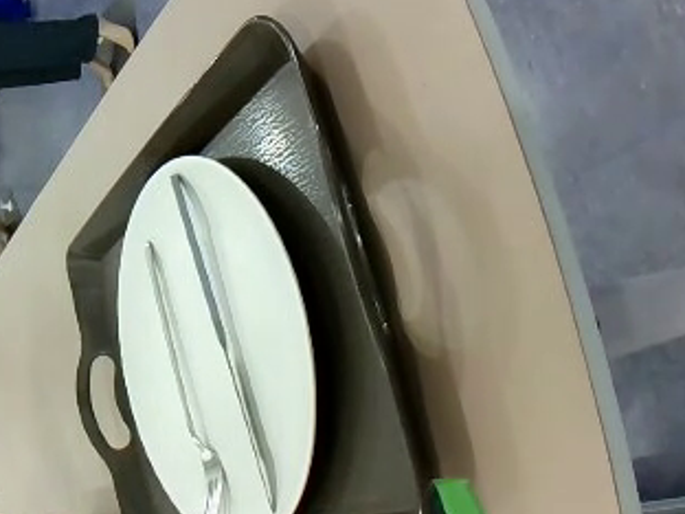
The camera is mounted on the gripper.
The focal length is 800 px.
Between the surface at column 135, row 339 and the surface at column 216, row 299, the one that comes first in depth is the surface at column 216, row 299.
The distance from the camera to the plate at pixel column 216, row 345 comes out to 51 centimeters.
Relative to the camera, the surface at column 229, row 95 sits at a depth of 47 centimeters.
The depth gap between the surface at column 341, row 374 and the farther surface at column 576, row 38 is 83 centimeters.
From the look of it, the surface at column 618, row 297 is 70 centimeters from the camera.
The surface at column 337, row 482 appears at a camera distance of 43 centimeters.
